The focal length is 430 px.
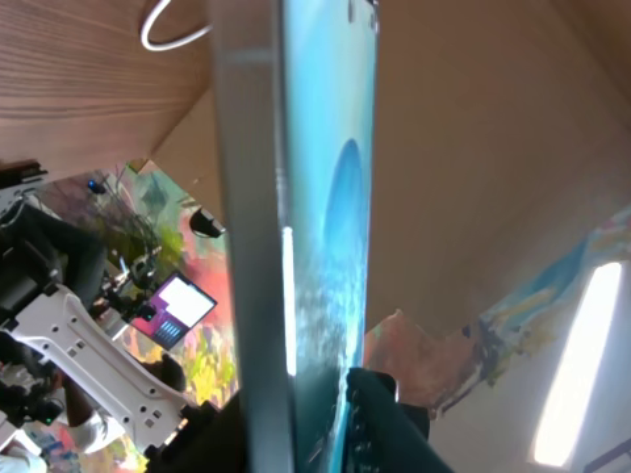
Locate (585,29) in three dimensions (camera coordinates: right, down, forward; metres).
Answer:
(0.496, -0.380, 0.769)

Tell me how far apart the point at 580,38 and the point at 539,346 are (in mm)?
2387

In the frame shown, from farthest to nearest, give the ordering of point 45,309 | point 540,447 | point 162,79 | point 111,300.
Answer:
point 540,447 > point 111,300 > point 162,79 > point 45,309

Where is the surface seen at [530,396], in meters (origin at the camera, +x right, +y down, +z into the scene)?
(1.362, 1.010, 2.659)

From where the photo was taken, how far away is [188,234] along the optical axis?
249.8 cm

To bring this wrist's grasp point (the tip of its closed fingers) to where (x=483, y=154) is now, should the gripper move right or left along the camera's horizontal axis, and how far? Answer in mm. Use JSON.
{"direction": "right", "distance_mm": 346}

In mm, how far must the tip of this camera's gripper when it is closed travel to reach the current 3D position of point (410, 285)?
941

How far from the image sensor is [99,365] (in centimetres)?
42.8

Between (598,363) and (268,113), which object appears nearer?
(268,113)

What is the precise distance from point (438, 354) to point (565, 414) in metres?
0.821

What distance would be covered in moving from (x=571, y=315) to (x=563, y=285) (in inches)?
7.96

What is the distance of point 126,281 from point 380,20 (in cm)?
183.3

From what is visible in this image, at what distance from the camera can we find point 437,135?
867 millimetres

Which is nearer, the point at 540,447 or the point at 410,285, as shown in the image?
the point at 410,285

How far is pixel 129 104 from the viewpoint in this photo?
653 mm

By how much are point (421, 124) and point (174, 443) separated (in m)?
0.711

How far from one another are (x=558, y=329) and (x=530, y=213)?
2.154 metres

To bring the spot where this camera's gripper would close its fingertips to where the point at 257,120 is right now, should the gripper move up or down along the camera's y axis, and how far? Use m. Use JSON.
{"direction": "up", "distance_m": 0.049}

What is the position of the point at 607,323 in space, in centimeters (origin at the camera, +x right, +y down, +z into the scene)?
(177.6, 53.0, 253.9)

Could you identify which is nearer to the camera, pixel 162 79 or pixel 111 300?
pixel 162 79

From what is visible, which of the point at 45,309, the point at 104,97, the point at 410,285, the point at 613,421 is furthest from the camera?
the point at 613,421

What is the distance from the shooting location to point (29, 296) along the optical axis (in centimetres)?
43.4

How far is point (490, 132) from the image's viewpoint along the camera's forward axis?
33.66 inches

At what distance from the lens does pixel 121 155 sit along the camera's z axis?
0.799 metres

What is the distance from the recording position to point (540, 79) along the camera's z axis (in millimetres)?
809

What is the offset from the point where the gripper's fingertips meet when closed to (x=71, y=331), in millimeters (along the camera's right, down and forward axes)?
(-246, 62, 335)

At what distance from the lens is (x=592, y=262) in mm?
2609
